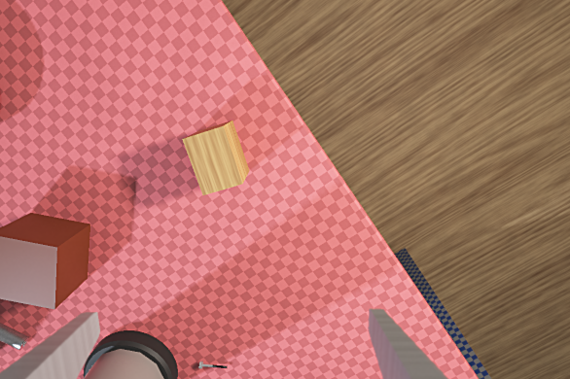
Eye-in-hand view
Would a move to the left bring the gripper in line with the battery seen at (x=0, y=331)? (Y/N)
Y.

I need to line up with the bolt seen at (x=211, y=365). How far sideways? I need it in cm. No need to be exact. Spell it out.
Left by five centimetres.

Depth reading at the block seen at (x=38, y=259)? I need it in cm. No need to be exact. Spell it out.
Thirty-three centimetres.

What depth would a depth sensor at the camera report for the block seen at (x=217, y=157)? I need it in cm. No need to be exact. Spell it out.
Thirty-one centimetres.

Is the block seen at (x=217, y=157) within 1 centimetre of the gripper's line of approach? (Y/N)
N.

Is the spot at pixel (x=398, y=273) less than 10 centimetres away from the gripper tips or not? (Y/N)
N.

